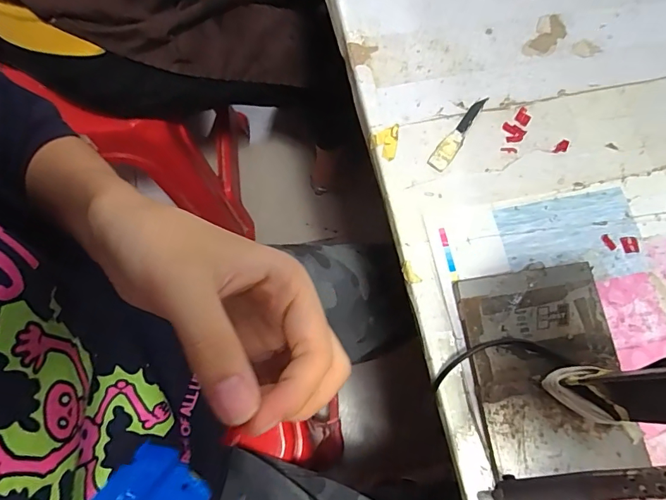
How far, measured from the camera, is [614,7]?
38.2 centimetres

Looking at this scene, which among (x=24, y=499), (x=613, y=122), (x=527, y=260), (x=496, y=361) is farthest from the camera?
(x=613, y=122)

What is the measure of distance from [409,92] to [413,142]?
4.7 cm

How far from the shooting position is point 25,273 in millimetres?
250

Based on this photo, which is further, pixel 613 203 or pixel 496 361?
pixel 613 203

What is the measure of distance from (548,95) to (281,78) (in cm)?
40.9

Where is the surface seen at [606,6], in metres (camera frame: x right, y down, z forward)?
(0.250, -0.221, 0.383)

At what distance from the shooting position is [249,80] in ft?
2.080

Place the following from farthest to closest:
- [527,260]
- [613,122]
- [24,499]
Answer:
[613,122], [527,260], [24,499]

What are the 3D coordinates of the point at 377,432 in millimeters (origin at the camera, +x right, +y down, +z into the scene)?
(99, 398, 955)

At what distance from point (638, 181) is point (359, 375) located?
748 mm

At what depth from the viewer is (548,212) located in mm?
328

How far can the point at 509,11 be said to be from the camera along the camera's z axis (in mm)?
387

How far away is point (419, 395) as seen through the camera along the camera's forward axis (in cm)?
92.9

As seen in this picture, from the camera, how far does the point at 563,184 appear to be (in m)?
0.336

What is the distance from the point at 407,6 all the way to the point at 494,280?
26.1 cm

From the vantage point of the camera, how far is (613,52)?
371 millimetres

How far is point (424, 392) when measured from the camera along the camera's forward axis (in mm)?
927

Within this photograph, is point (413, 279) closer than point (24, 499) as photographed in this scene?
No

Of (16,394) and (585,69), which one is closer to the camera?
(16,394)

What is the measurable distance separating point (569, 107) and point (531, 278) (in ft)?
0.527

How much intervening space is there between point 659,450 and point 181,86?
2.101ft

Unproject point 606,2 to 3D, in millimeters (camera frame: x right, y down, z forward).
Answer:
(250, -225, 384)
